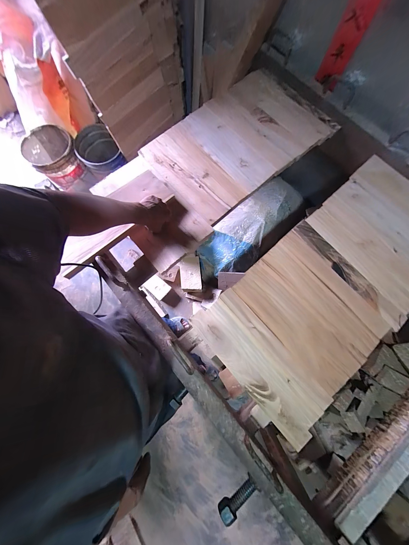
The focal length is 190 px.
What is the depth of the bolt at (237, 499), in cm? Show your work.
Endpoints: (251, 478), (222, 522)
Real span ≈ 14.3 cm
Span in the image = √((251 - 222)² + (522 - 478)²) = 53 px
Depth = focal length · real span / span in the image = 190 · 14.3 / 53 = 51.3 cm
